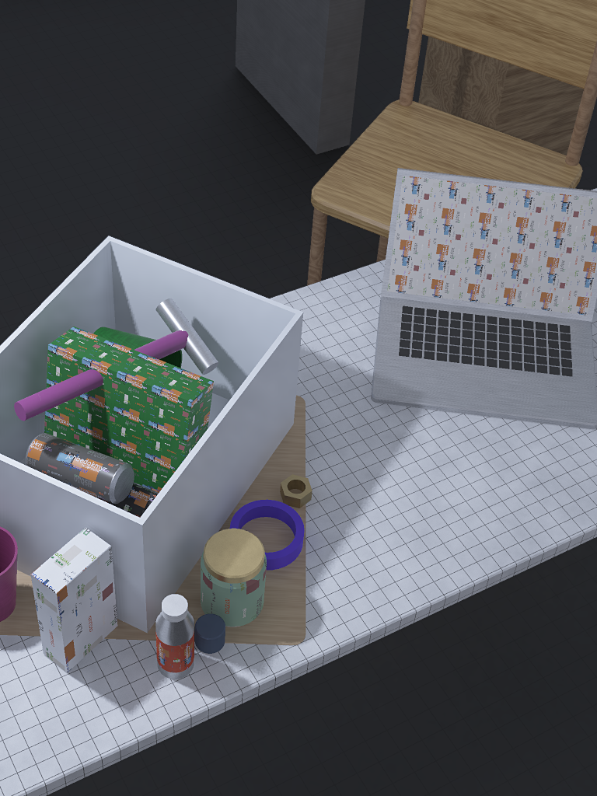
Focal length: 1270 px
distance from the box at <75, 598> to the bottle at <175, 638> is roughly 0.12 m
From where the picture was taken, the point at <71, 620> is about 1.46 m away.
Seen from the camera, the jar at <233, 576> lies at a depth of 1.50 m.
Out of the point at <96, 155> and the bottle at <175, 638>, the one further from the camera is the point at <96, 155>.
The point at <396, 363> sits 1.90 m from the camera.
